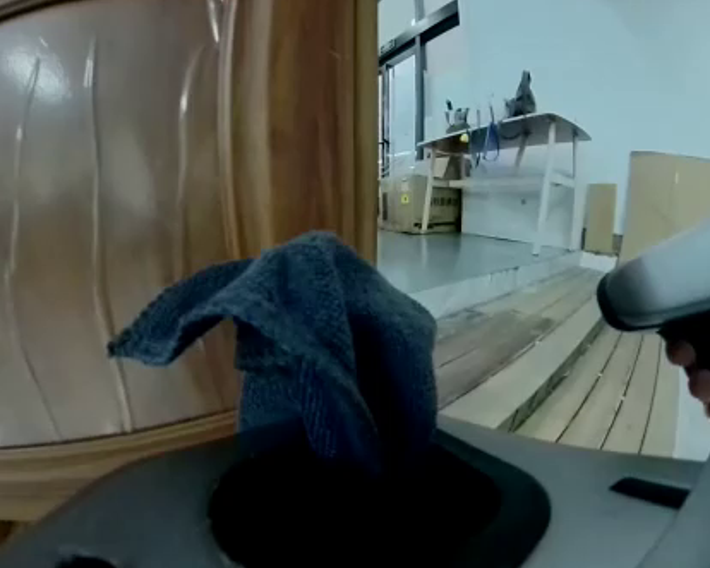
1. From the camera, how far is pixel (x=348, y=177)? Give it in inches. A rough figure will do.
about 4 in
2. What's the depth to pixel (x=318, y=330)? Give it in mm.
about 73 mm
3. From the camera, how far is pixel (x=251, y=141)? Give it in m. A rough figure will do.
about 0.08 m
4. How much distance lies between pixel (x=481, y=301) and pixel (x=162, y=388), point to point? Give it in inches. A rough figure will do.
about 36 in
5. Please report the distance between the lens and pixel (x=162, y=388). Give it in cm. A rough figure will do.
about 9 cm
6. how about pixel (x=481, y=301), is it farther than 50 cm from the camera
yes
